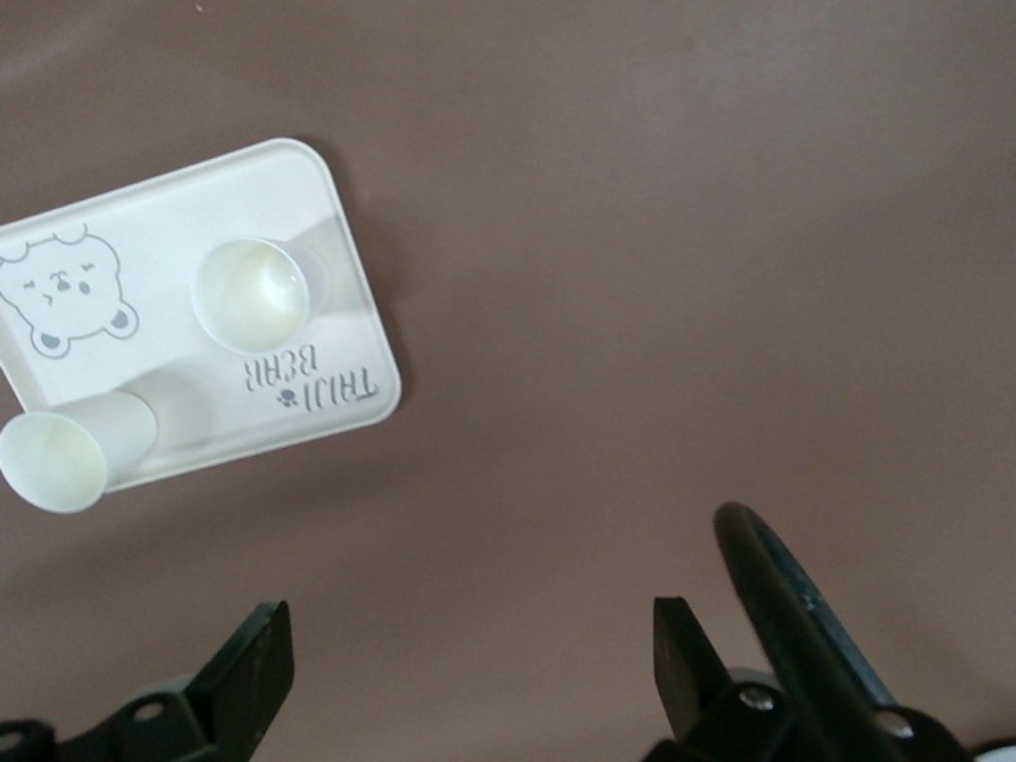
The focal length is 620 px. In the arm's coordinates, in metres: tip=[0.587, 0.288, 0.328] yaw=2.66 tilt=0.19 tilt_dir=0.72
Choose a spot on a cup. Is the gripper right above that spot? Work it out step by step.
Cup: at (65, 451)
Going straight down, the gripper lands at: (521, 340)
Error right in the picture ≈ -0.325 m
Error up in the picture ≈ -0.064 m
Picture right, in the arm's axes = (cos(yaw), sin(yaw)) = (cos(2.66), sin(2.66)) = (-0.886, 0.463)
Picture up, in the arm's axes = (-sin(yaw), cos(yaw)) = (-0.463, -0.886)
Move = error right × picture right + error up × picture up = -0.325 × (-0.886, 0.463) + (-0.064) × (-0.463, -0.886) = (0.318, -0.094) m
Target = tip + move = (0.587, 0.288) + (0.318, -0.094) = (0.905, 0.194) m
Distance to move = √(0.318² + (-0.094)²) = 0.332 m
Lined up (within 0.02 m)? 0.332 ≥ 0.02, so no
